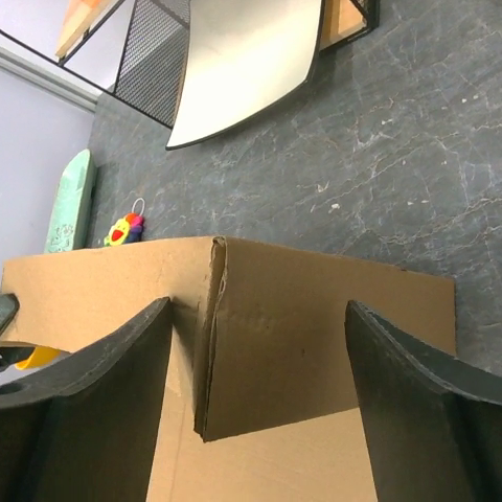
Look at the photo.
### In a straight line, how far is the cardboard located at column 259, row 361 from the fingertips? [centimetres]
About 2.0 centimetres from the cardboard located at column 259, row 361.

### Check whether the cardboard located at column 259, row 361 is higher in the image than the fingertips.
No.

